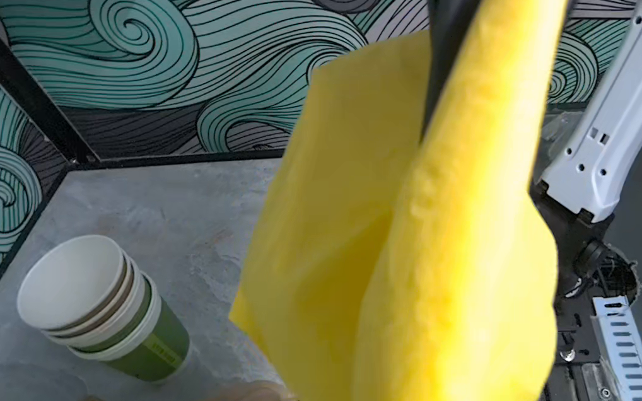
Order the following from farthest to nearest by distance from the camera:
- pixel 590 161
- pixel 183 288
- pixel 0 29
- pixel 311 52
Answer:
1. pixel 0 29
2. pixel 311 52
3. pixel 183 288
4. pixel 590 161

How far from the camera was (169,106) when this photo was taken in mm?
783

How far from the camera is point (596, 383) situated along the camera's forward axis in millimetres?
394

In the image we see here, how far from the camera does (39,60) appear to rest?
754mm

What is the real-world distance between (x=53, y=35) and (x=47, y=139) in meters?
0.192

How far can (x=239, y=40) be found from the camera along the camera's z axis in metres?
0.675

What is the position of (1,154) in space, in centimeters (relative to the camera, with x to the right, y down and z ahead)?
(-47.9, -6.6, 76.6)

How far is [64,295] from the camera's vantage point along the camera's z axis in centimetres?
41.3

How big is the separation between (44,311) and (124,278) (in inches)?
2.39

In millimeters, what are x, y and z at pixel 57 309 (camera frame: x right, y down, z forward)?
(-215, 86, 406)

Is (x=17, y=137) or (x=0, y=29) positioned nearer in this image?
(x=0, y=29)

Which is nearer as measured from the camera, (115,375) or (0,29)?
(115,375)

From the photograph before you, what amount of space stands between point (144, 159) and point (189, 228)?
26.7cm

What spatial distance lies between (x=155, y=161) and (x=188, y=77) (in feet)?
0.512

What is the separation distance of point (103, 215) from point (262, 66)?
32.6 centimetres

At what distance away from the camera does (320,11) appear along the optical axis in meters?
0.622

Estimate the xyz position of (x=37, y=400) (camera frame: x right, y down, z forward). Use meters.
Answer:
(-0.318, 0.217, 0.560)

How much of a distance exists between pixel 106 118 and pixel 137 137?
53 mm

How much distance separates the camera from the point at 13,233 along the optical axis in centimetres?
77.3

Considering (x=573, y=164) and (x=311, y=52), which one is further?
(x=311, y=52)

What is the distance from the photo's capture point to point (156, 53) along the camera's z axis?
2.344 feet

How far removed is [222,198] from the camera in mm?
696

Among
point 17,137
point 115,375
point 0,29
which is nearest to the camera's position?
point 115,375
